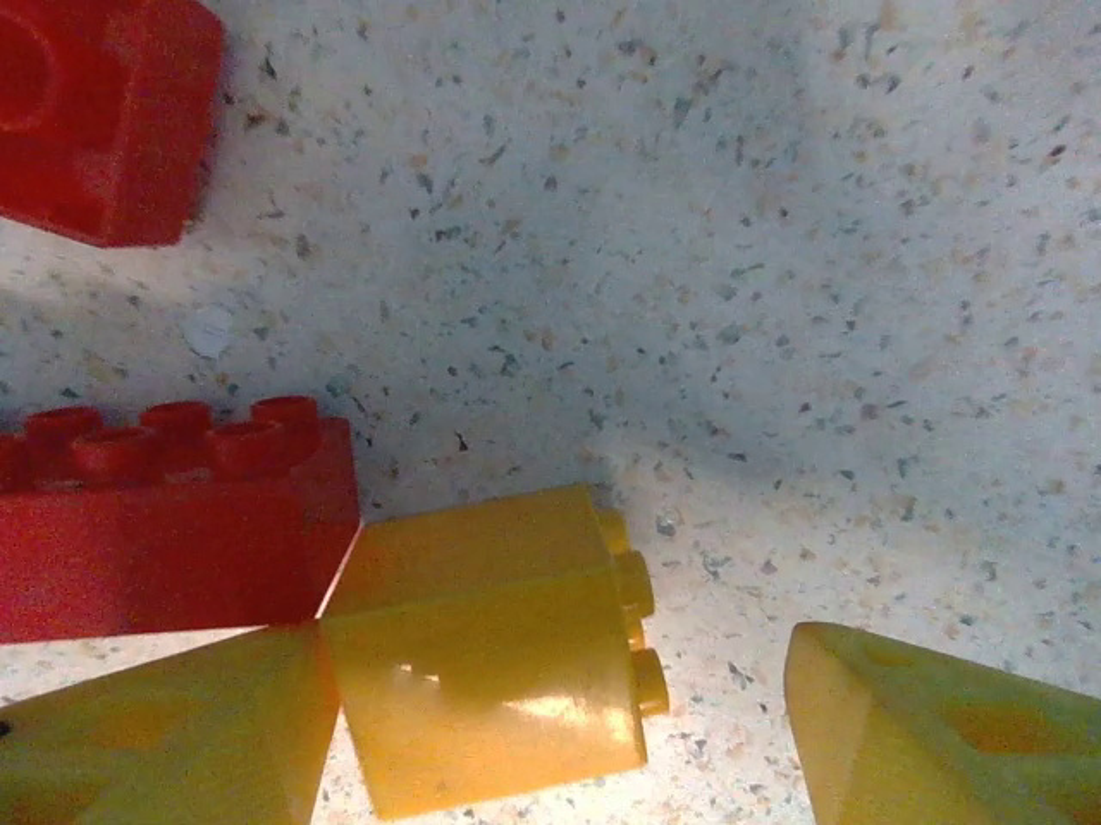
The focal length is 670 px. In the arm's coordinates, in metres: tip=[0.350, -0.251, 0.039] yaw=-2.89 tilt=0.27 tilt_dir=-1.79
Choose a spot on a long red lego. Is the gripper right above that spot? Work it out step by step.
Long red lego: pixel (164, 533)
Spot straight below the gripper: (559, 657)
Gap right in the picture ≈ -0.048 m
Gap up in the picture ≈ 0.023 m
Picture right, in the arm's axes = (cos(yaw), sin(yaw)) = (cos(-2.89), sin(-2.89)) = (-0.969, -0.249)
Picture up, in the arm's axes = (-sin(yaw), cos(yaw)) = (0.249, -0.969)
Move = gap right × picture right + gap up × picture up = -0.048 × (-0.969, -0.249) + 0.023 × (0.249, -0.969) = (0.052, -0.010) m
New position = tip + move = (0.350, -0.251) + (0.052, -0.010) = (0.402, -0.261) m
Distance to move = √(0.052² + (-0.010)²) = 0.053 m
Lined up (within 0.02 m)? 0.053 ≥ 0.02, so no
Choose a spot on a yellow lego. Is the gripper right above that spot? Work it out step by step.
Yellow lego: pixel (492, 671)
Spot straight below the gripper: (559, 657)
Gap right in the picture ≈ -0.009 m
Gap up in the picture ≈ 0.002 m
Picture right, in the arm's axes = (cos(yaw), sin(yaw)) = (cos(-2.89), sin(-2.89)) = (-0.969, -0.249)
Picture up, in the arm's axes = (-sin(yaw), cos(yaw)) = (0.249, -0.969)
Move = gap right × picture right + gap up × picture up = -0.009 × (-0.969, -0.249) + 0.002 × (0.249, -0.969) = (0.009, 0.000) m
New position = tip + move = (0.350, -0.251) + (0.009, 0.000) = (0.359, -0.251) m
Distance to move = √(0.009² + 0.000²) = 0.009 m
Lined up (within 0.02 m)? 0.009 < 0.02, so yes
